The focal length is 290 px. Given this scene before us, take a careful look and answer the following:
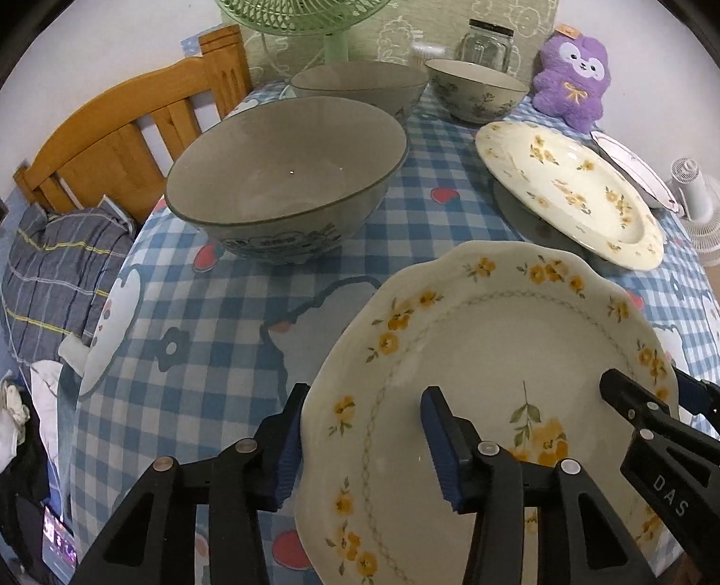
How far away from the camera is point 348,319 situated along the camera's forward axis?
0.155m

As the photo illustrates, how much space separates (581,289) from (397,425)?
0.128 meters

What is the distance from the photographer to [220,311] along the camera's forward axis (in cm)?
16.0

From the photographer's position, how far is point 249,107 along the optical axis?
13.34 inches

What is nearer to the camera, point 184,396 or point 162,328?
point 184,396

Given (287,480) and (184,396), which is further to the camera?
(184,396)

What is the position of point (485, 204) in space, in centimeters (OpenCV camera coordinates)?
(9.8, -7.1, 20.6)

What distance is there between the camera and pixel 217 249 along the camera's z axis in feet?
0.610

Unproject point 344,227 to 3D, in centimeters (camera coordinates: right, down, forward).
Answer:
(-0.7, -2.9, 12.5)

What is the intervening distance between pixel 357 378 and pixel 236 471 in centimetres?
6.1

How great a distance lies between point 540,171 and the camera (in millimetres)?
230

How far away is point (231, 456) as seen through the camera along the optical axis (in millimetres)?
67

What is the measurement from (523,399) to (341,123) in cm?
18.9

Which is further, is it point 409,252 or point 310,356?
point 409,252

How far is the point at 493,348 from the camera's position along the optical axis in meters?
0.133

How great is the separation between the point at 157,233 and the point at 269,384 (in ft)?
0.560

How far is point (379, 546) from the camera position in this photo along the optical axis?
8.3 cm

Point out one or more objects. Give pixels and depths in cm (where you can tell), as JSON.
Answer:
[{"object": "wooden chair", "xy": [117, 144]}, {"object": "large oval flowered plate", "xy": [570, 187], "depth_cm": 22.1}]
